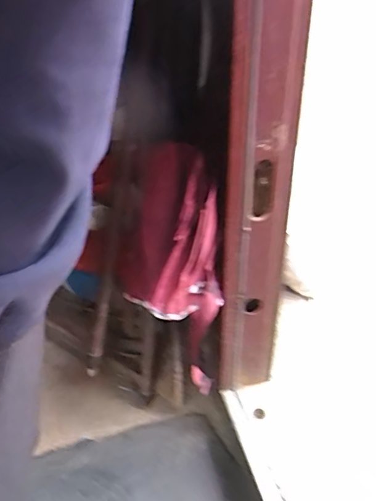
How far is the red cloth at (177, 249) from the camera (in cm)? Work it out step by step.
Edges: (181, 142), (194, 358)
Real span ≈ 26.5 cm
Apparent span = sqrt((194 - 181)^2 + (358 - 142)^2) = 216 px
Focal length ≈ 450 px
Depth = focal length * real span / apparent span = 450 * 26.5 / 216 = 55.2 cm
